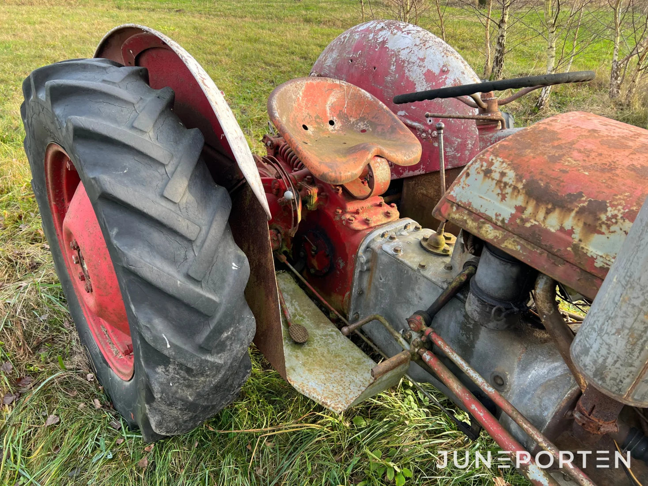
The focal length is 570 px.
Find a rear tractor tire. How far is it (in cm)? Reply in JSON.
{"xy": [140, 243], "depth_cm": 146.2}
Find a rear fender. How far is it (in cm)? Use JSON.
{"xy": [188, 100], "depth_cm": 179.1}
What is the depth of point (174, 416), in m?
1.666
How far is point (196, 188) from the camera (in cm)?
157.2
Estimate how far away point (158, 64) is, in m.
1.848
